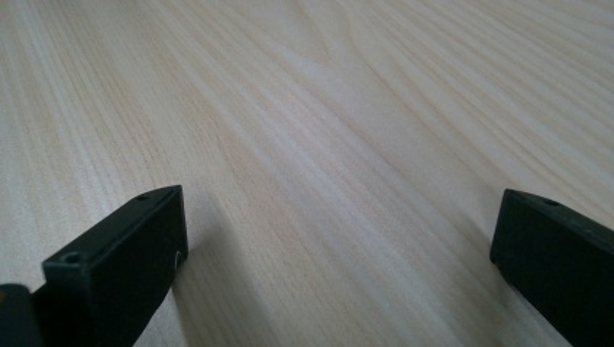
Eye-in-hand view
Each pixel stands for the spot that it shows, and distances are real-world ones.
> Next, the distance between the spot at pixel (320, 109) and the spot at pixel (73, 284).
9.5 cm
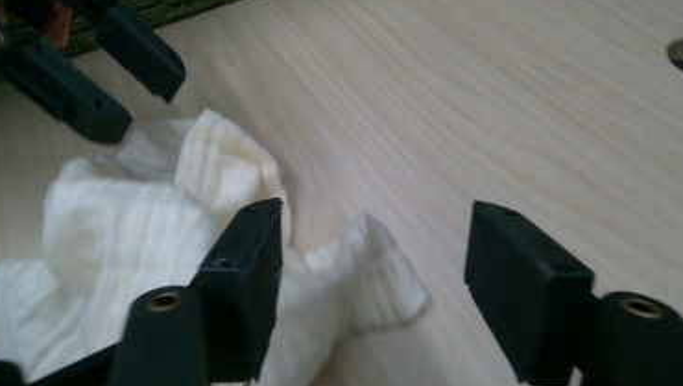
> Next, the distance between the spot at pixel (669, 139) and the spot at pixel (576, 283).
21.1 cm
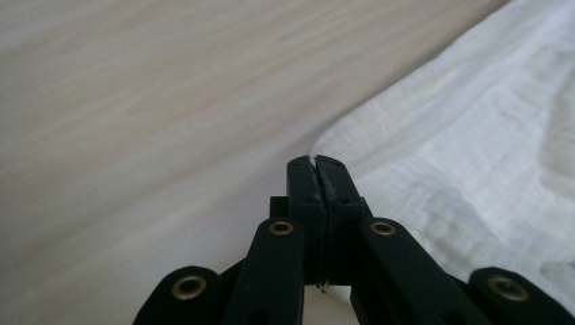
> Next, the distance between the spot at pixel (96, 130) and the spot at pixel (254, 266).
14.3 cm
